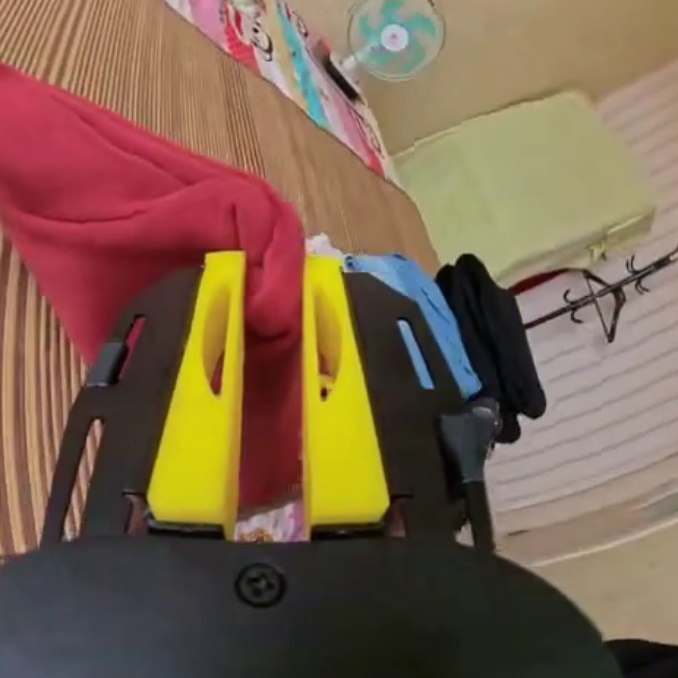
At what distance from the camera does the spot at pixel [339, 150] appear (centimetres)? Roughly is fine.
106 centimetres
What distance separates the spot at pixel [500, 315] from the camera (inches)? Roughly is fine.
35 inches
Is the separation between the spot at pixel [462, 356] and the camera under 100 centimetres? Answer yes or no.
yes
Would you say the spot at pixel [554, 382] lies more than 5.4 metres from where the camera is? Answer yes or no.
no
